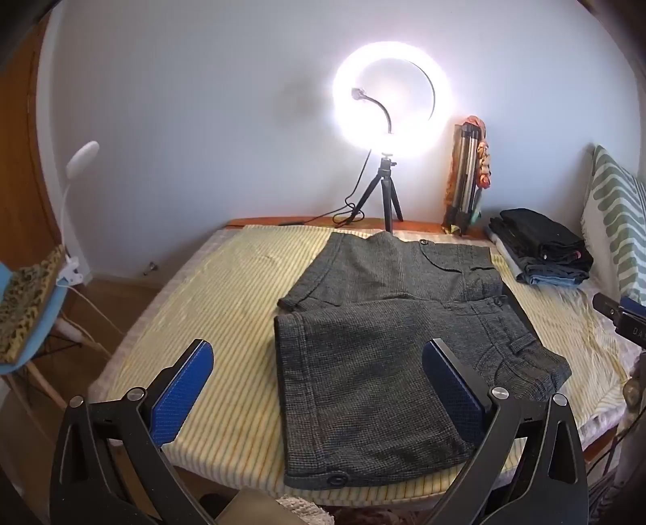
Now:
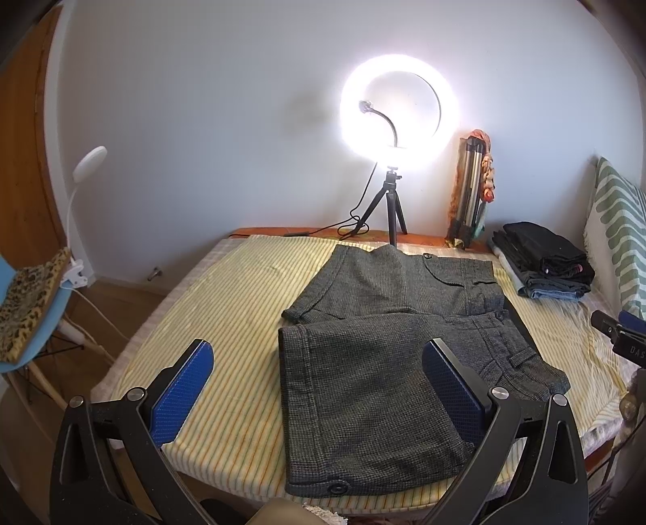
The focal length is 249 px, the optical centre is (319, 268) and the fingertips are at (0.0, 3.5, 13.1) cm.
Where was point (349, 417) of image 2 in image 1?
[348, 406]
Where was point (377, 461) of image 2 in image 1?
[377, 451]
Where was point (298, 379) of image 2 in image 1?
[295, 368]
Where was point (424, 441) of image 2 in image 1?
[425, 429]
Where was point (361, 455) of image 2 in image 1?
[360, 444]
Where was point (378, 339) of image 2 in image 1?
[375, 325]
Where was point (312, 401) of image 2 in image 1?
[309, 390]
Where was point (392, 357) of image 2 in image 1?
[390, 344]
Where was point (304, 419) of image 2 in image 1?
[301, 409]
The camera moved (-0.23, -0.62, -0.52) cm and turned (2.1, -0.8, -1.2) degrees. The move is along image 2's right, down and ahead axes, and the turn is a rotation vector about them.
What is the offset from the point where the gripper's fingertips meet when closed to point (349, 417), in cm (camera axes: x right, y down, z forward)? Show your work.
Same point in image 1: (348, 406)
Lens distortion: too large to triangulate
Depth ~ 22.9 cm
Right of the camera ~ 3.3 cm
Down from the camera ~ 15.9 cm
From the fingertips = (right, down, depth) - fingertips = (3.3, 15.9, 22.9) - (0.0, 3.5, 13.1) = (3.3, 12.4, 9.8) cm
Between the fingers? no
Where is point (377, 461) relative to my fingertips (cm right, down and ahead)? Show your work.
Same point in image 1: (377, 451)
Lens distortion: too large to triangulate
Depth ~ 18.0 cm
Right of the camera ~ 5.6 cm
Down from the camera ~ 18.6 cm
From the fingertips = (right, down, depth) - fingertips = (5.6, 18.6, 18.0) - (0.0, 3.5, 13.1) = (5.6, 15.1, 4.9) cm
Between the fingers? no
